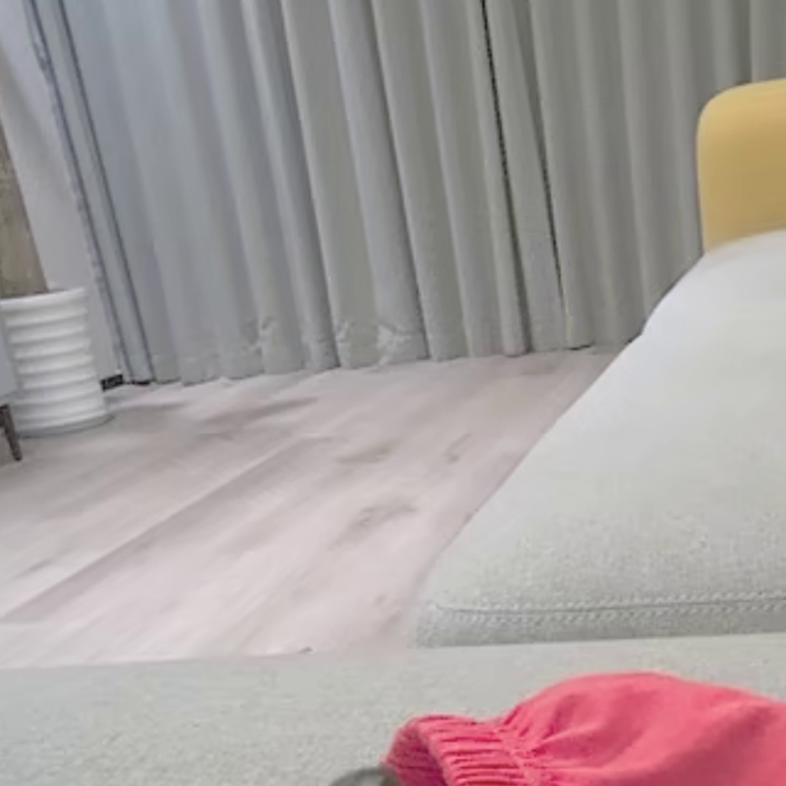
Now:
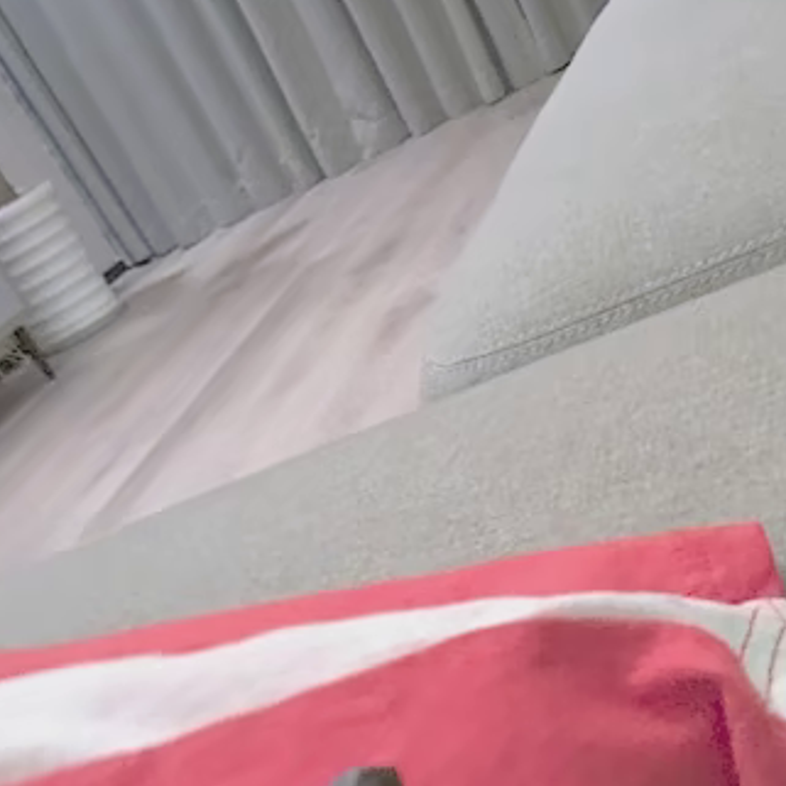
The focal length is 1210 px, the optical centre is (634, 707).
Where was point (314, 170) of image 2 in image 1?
[332, 357]
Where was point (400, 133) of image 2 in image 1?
[420, 353]
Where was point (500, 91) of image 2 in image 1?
[520, 348]
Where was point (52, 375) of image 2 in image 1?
[19, 457]
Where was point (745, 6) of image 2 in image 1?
[767, 388]
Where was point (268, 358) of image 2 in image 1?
[237, 512]
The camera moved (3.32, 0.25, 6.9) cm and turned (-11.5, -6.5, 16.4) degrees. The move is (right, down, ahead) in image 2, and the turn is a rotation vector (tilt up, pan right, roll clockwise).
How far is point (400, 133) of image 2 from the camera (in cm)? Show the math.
Match in image 1: (420, 353)
Lens distortion: small
Corrected for the turn = (420, 353) rotated by (11.5, 6.5, -16.4) degrees = (415, 144)
Disparity in x = 415 - 400 = 15 px
Pixels from centre = 415 - 634 = -219 px
Depth = (focal length * move right - pixels from centre * move ahead) / disparity = (1210 * 3.32 - (-219) * 6.9) / 15 = (4017.2 - (-1511.1)) / 15 = 5528.3 / 15 = 368.6 cm
